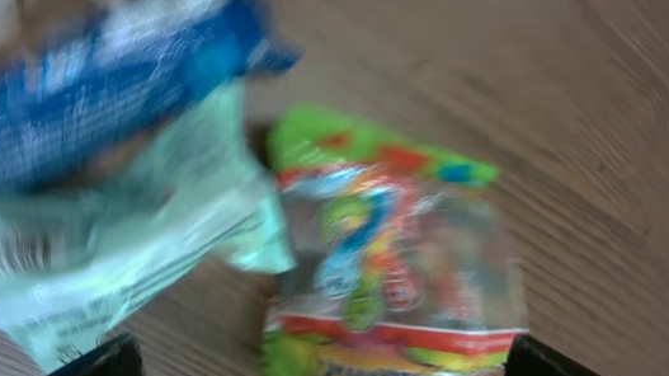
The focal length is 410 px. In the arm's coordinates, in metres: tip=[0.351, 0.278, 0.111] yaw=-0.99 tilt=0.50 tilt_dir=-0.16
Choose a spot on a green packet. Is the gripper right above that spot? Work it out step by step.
Green packet: pixel (395, 316)
Where the gripper would land: (251, 270)
Error right in the image ~ 0.056 m
Error up in the image ~ -0.017 m
Image right, in the arm's axes = (cos(yaw), sin(yaw)) = (cos(-0.99), sin(-0.99)) = (0.549, -0.836)
Image up, in the arm's axes = (-sin(yaw), cos(yaw)) = (0.836, 0.549)
Move = error right * image right + error up * image up = 0.056 * (0.549, -0.836) + (-0.017) * (0.836, 0.549) = (0.017, -0.056) m
New position = tip + move = (0.351, 0.278) + (0.017, -0.056) = (0.368, 0.222) m
Distance to move = sqrt(0.017**2 + (-0.056)**2) = 0.059 m
Lined up (within 0.02 m)? 0.059 >= 0.02, so no
